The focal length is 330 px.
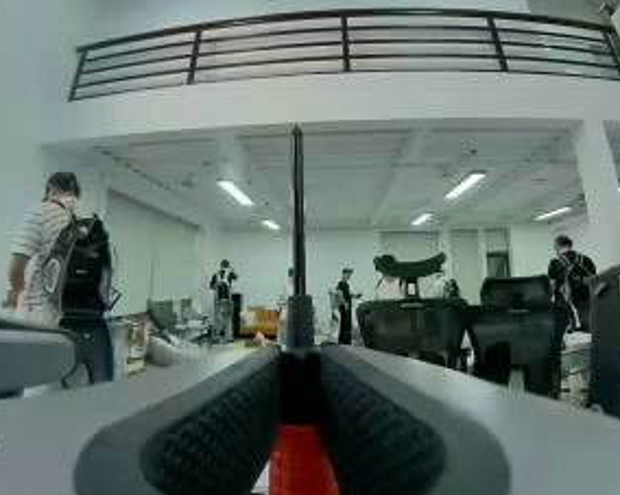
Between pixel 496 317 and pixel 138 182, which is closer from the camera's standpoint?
pixel 496 317

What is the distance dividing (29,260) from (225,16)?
2.971m

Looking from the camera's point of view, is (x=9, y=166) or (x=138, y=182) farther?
(x=138, y=182)

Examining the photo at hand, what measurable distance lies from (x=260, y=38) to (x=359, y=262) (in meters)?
4.661

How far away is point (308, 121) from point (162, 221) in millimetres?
3907

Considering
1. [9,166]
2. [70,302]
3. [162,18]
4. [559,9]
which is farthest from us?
[559,9]

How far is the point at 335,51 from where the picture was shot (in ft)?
8.725

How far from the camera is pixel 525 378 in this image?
150.0 centimetres

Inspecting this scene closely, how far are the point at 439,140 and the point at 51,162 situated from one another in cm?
415.4

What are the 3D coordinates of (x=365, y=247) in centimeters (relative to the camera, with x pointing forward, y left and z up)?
(649.6, -109.5, -1.6)

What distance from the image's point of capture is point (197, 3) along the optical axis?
112.59 inches

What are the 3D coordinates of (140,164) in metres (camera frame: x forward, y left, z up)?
(3.865, 2.197, 1.009)

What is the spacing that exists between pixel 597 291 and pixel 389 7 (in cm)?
309.1

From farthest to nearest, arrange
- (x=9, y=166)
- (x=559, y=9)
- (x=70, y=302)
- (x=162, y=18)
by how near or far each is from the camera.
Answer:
(x=559, y=9) > (x=162, y=18) > (x=9, y=166) > (x=70, y=302)

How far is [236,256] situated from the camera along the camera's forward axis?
21.953 ft

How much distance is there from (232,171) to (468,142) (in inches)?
113.18

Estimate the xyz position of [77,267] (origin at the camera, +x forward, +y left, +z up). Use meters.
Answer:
(1.377, 1.086, -0.131)

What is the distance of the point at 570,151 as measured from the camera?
3.198m

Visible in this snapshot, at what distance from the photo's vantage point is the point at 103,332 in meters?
1.499

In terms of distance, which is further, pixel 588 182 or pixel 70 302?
pixel 588 182

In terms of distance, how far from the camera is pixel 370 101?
2.432 m

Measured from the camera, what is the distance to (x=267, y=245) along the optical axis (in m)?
6.671

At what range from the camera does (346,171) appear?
4.088 meters
